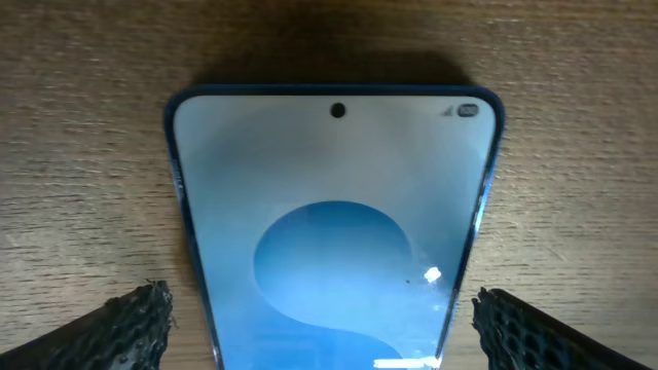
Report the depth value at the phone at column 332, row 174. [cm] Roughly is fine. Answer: approximately 8 cm
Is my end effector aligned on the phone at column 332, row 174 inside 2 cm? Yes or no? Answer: no
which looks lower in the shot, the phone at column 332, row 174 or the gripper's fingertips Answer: the gripper's fingertips
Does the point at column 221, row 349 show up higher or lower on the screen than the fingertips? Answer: lower
